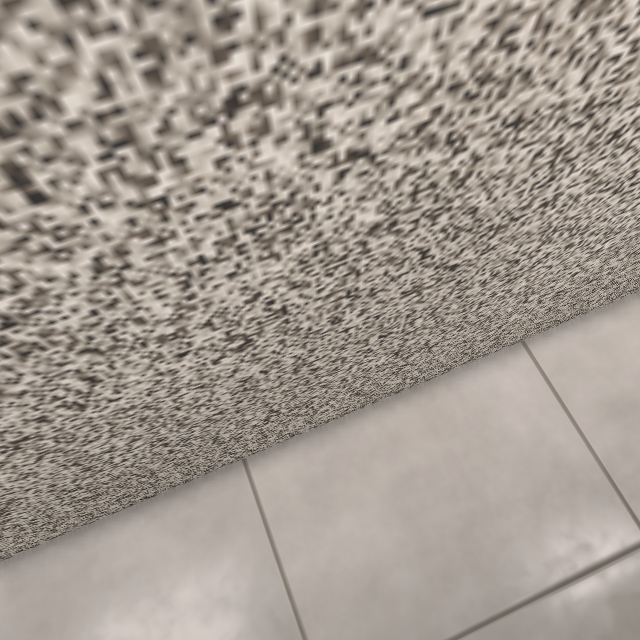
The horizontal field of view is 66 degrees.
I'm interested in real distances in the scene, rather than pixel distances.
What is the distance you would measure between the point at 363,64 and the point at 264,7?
0.062 meters

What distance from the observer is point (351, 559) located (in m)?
0.840

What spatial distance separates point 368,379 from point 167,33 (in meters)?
0.632

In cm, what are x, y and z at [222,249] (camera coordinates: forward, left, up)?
(32.5, 6.5, 4.7)

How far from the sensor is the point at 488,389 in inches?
37.50

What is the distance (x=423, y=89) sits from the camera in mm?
270

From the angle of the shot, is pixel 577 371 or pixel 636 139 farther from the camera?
pixel 577 371

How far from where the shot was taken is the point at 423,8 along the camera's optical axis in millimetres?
226

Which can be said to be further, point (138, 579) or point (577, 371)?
point (577, 371)

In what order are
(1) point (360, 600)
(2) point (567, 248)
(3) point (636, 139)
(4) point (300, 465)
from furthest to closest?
(4) point (300, 465)
(1) point (360, 600)
(2) point (567, 248)
(3) point (636, 139)

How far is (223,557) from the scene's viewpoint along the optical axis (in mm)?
847

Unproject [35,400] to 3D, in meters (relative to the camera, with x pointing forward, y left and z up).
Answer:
(0.403, 0.235, -0.066)

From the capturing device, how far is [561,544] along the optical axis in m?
0.838

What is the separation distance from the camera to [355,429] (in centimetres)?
93.0

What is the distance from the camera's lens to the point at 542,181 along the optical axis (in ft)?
1.384

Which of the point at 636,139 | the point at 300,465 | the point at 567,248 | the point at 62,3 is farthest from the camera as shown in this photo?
the point at 300,465

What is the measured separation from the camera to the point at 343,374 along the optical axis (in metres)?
0.693

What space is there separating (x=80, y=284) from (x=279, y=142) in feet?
0.490

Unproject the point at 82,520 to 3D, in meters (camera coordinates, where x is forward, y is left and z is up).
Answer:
(0.832, 0.405, -0.342)

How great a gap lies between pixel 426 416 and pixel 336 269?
601mm

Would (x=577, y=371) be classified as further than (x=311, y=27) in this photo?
Yes

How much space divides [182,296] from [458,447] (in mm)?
708

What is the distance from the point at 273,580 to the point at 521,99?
31.83 inches
